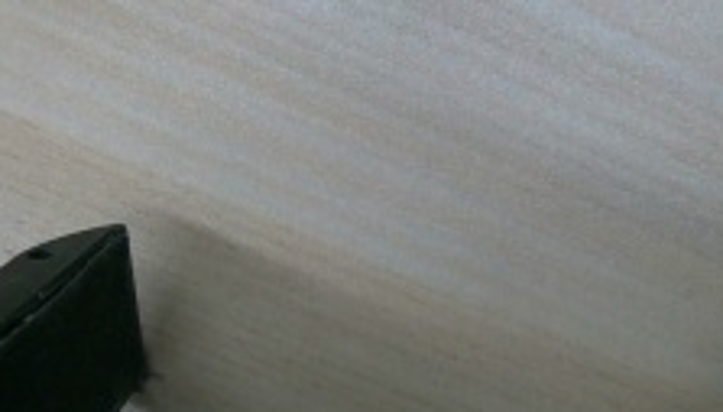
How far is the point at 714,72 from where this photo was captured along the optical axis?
9.6cm

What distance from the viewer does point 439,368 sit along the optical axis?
0.096 metres

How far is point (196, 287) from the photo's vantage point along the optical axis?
100 millimetres

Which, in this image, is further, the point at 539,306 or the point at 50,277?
the point at 539,306

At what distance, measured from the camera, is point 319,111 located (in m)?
0.101

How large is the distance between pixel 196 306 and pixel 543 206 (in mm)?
50

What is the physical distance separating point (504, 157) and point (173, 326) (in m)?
0.052

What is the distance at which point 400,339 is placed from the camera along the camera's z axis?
3.82 inches

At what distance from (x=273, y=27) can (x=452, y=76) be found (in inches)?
1.04

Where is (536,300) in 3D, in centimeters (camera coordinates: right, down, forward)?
(2.4, 1.3, 9.6)

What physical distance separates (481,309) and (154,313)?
1.79 inches

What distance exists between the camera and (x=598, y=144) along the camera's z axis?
9.7 cm

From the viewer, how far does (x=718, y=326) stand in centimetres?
9.4

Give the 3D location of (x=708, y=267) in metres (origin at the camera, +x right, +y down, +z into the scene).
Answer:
(0.048, 0.009, 0.094)

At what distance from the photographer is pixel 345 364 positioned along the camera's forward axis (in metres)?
0.097

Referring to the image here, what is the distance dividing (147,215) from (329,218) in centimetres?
2.6

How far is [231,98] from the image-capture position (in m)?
0.102

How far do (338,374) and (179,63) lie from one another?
50mm

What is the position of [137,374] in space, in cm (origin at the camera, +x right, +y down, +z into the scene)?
(-3.0, 2.3, 9.7)

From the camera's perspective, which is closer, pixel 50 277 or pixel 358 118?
pixel 50 277
